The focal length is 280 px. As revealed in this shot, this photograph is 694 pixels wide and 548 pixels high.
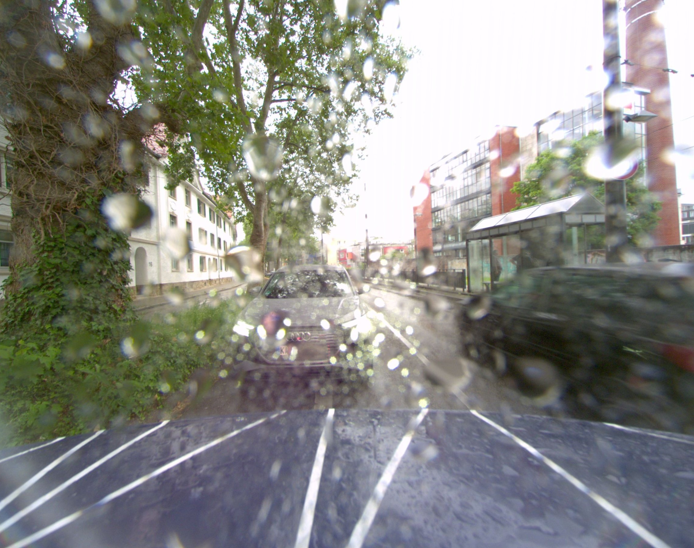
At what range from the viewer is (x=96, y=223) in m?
3.00

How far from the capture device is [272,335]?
3.11 m

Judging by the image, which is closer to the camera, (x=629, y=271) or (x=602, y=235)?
(x=629, y=271)

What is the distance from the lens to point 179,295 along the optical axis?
793 inches

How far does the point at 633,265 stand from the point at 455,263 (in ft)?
50.4

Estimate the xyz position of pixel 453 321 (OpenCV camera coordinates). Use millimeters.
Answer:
(3023, 1368, 8149)

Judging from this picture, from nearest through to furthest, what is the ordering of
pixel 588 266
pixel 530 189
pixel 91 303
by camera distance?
pixel 91 303 < pixel 588 266 < pixel 530 189

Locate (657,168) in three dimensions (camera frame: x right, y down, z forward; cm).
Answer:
(3158, -1083, 3008)

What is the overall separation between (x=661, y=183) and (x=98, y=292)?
4501cm

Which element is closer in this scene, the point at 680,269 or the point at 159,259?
the point at 680,269

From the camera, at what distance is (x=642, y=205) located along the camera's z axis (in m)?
23.4

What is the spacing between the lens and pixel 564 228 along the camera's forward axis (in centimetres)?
795

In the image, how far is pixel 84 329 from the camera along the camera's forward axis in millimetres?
2853

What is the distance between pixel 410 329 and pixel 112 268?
6.26 meters

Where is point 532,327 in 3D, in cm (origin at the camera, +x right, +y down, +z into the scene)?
(207, 60, 326)

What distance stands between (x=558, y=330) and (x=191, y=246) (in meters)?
27.6

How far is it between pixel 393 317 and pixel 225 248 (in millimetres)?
36682

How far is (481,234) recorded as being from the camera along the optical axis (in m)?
11.1

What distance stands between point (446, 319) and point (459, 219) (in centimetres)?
3606

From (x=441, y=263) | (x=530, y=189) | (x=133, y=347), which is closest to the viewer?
(x=133, y=347)

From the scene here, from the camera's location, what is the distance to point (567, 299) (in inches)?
119

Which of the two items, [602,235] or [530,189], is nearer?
[602,235]

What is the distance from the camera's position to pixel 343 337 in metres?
3.22
